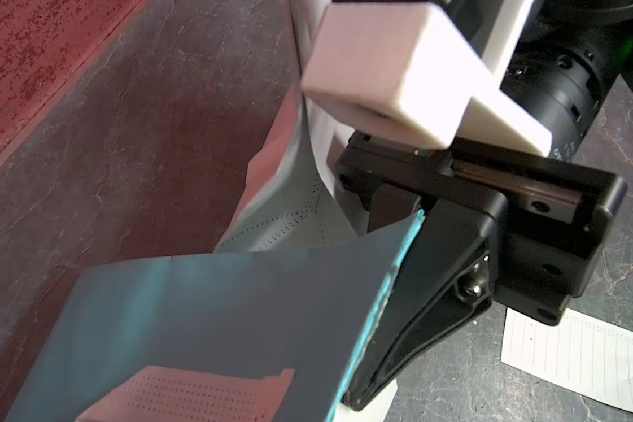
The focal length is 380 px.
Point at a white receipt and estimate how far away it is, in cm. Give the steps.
Position in the image: (594, 358)
Edge pixels: (577, 393), (603, 322)
Size in pixels = sqrt((603 - 577)^2 + (393 - 322)^2) = 76 px
Physical size ≈ 7.0 cm
Distance = focal length * physical size / size in pixels = 380 * 7.0 / 76 = 35.0 cm
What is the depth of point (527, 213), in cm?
14.0
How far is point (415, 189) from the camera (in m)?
0.15
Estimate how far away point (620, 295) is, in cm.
36.3
